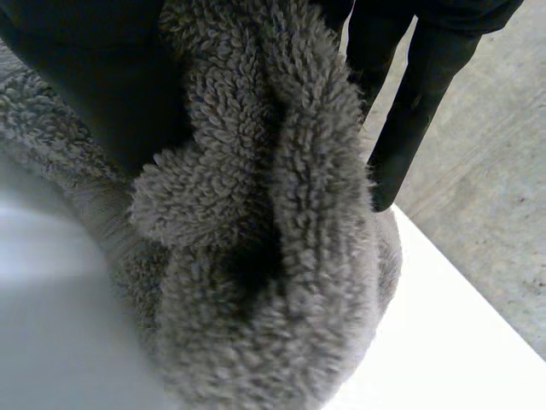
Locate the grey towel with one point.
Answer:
(281, 256)

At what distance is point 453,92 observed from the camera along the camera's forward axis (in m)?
0.601
